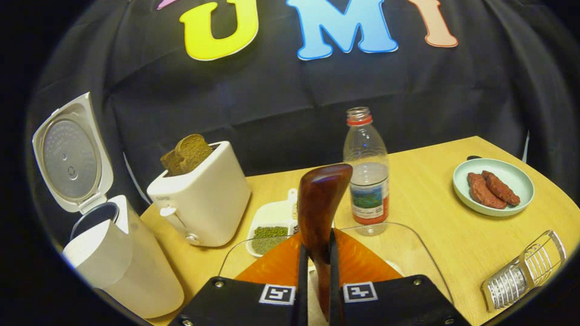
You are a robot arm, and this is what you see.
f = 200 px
Prompt: Which one is closer up, the wooden spoon at 320,201 or the table at 448,232?
Response: wooden spoon

Prompt: I'd like the distance from the camera to the surface at 328,69. Give it in millimetres. Number only.
Response: 579

Prompt: Looking at this photo, what's the depth of the surface at 333,240? Give it in millimetres. Number only.
Response: 117

Prompt: Where along the depth axis is the surface at 354,215, counting from the camera? Give it in millimetres. Number only.
Response: 303

Prompt: I want to know how far the table at 448,232 is from the surface at 170,95. Give it in millimetres. Number only.
Response: 961

Prompt: Is the surface at 373,88 less than 280 mm from the camera? Write 1 for yes and 0 for no.
Response: 0

Prompt: Is the surface at 291,50 less than 800 mm out from the lens? Write 1 for yes and 0 for no.
Response: 1

Prompt: Tell me how far into the scene the surface at 170,95 sits, measured from the camera. Give it in millimetres. Number only.
Response: 631

